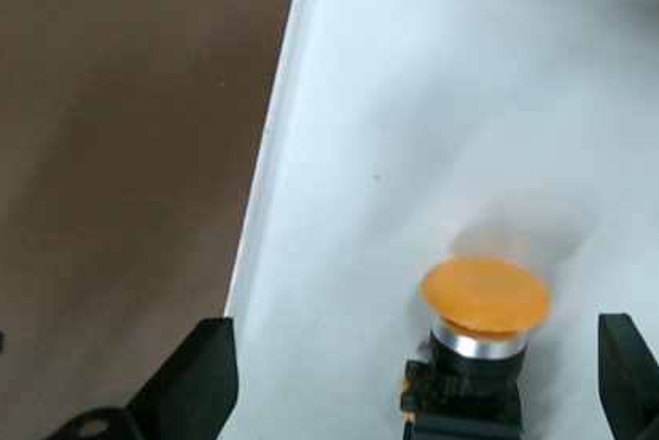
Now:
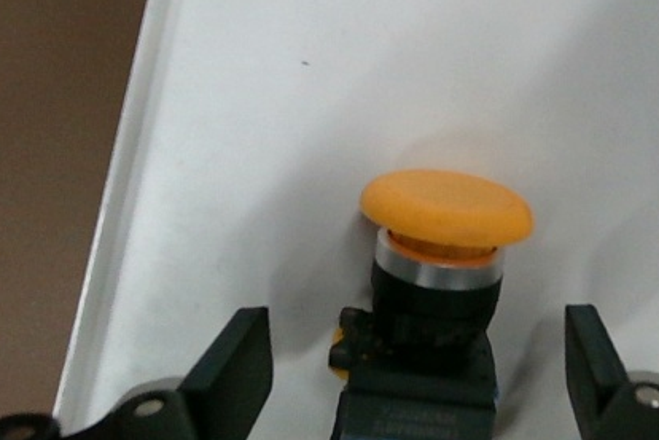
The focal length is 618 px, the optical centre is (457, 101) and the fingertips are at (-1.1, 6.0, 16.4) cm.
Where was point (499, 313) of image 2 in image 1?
[525, 365]
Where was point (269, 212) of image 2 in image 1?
[351, 288]
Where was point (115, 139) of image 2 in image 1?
[237, 233]
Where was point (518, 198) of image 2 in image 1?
[536, 283]
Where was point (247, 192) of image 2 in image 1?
[334, 273]
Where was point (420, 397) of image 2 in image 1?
[466, 434]
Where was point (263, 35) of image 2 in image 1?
[345, 158]
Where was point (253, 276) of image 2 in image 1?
[338, 337]
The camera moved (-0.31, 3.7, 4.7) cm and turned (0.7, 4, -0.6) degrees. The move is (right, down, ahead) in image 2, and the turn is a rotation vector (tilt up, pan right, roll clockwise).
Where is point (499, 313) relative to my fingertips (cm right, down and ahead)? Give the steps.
Same point in image 1: (525, 365)
Lens distortion: small
With the camera's turn undone = (525, 365) rotated by (-0.7, -4, 0.6) degrees = (479, 373)
Shift in y = 373 - 313 = 60 px
Pixels from centre = 373 - 101 = 272 px
Depth = (focal length × move down - pixels from centre × move ahead) / shift = (618 × 3.7 - 272 × 4.7) / 60 = (2286.6 - 1278.4) / 60 = 1008.2 / 60 = 16.8 cm
Right of the camera = (x - centre x) × depth / focal length = (499 - 457) × 16.8 / 618 = 1.1 cm
Down from the camera = (y - centre y) × depth / focal length = (313 - 101) × 16.8 / 618 = 5.8 cm
Offset = (right, down, depth) - fingertips = (1.1, 5.8, 16.8) - (-1.1, 6.0, 16.4) = (2.2, -0.2, 0.4) cm
Between the fingers? maybe
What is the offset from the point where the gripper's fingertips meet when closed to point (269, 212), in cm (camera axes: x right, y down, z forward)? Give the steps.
Same point in image 1: (351, 288)
Lens distortion: small
With the camera's turn undone = (351, 288) rotated by (-0.7, -4, 0.6) degrees = (303, 298)
Shift in y = 298 - 212 = 86 px
Pixels from centre = 298 - 101 = 197 px
Depth = (focal length × move down - pixels from centre × move ahead) / shift = (618 × 3.7 - 197 × 4.7) / 86 = (2286.6 - 925.9) / 86 = 1360.7 / 86 = 15.8 cm
Right of the camera = (x - centre x) × depth / focal length = (269 - 457) × 15.8 / 618 = -4.8 cm
Down from the camera = (y - centre y) × depth / focal length = (212 - 101) × 15.8 / 618 = 2.8 cm
Offset = (right, down, depth) - fingertips = (-4.8, 2.8, 15.8) - (-1.1, 6.0, 16.4) = (-3.7, -3.2, -0.6) cm
Between the fingers? no
